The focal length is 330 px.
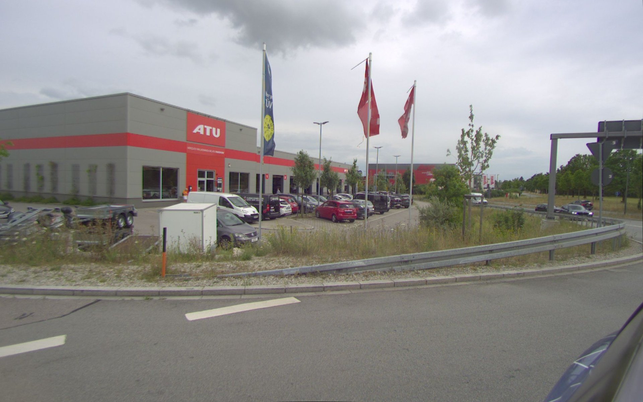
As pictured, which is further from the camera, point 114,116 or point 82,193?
point 82,193

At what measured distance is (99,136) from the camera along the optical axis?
91.9 ft

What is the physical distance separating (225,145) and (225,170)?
105 inches

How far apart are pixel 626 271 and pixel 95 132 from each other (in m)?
33.6

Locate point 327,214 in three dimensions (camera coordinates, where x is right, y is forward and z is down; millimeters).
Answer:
(796, 26307, 1287)

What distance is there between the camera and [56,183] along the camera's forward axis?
101 feet

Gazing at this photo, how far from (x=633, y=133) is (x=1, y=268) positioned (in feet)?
116

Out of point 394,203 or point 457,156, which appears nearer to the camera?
point 457,156

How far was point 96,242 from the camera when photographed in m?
8.06

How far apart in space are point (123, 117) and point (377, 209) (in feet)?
78.1

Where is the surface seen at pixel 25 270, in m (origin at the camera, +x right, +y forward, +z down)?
(-5.11, 5.83, 1.24)

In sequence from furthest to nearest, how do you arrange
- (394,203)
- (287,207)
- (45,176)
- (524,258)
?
(394,203)
(45,176)
(287,207)
(524,258)

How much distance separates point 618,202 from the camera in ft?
187

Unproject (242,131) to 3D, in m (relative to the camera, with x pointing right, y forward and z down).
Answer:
(-8.92, 39.73, -7.61)

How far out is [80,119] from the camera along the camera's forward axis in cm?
2906

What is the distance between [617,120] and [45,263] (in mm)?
34650

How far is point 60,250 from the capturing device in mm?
7520

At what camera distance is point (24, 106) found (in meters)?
32.9

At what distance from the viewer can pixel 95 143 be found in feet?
92.7

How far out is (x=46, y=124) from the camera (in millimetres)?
31331

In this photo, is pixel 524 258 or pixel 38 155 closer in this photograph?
pixel 524 258

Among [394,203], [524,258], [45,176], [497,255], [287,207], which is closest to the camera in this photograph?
[497,255]

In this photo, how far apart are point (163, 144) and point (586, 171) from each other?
90787 millimetres
